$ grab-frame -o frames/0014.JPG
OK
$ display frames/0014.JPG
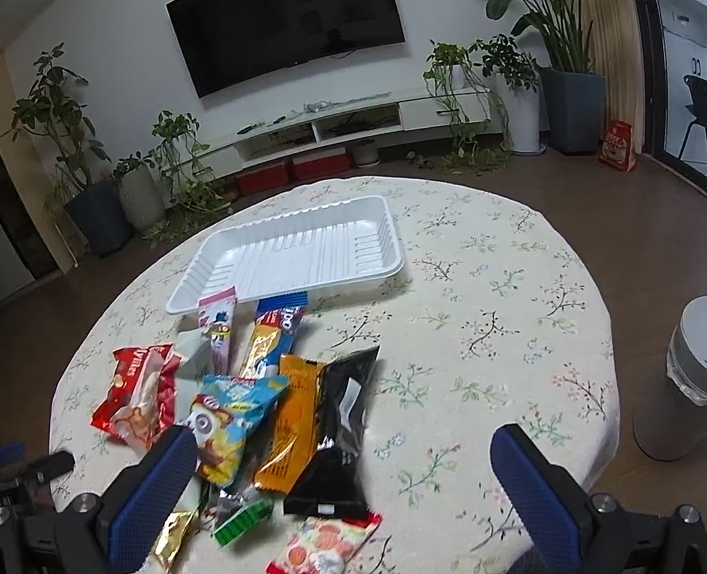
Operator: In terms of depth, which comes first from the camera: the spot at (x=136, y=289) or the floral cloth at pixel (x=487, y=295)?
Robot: the floral cloth at pixel (x=487, y=295)
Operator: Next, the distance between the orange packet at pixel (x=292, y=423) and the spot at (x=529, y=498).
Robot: about 0.181 m
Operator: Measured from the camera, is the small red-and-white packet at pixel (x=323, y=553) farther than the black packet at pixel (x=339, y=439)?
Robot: nope
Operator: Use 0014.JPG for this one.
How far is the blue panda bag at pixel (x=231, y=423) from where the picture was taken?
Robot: about 0.200 m
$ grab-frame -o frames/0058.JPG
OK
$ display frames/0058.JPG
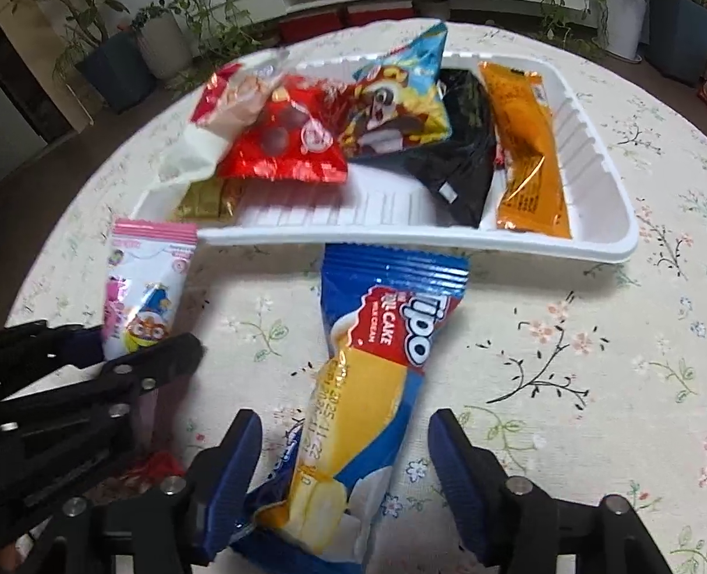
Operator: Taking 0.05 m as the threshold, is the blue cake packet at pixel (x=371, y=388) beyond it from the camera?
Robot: yep
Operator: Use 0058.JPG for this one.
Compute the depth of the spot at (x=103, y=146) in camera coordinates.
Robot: about 1.554 m
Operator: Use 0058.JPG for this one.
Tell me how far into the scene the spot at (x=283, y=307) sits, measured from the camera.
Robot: about 0.161 m
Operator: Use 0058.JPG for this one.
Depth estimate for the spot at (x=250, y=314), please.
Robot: about 0.163 m
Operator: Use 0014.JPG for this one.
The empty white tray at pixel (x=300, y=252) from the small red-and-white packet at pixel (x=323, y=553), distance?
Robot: about 0.355 m
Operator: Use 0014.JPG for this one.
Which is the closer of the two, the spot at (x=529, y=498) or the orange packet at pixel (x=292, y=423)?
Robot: the spot at (x=529, y=498)
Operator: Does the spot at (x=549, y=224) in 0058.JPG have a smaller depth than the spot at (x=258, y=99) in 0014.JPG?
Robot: yep
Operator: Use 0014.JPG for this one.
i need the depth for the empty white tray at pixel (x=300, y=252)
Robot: about 0.449 m
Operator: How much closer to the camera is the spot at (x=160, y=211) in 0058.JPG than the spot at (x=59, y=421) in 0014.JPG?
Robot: 0.109 m
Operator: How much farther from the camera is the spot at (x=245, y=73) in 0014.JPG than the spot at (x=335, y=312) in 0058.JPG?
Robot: 1.717 m
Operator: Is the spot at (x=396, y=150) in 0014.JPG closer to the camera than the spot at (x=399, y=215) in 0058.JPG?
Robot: nope
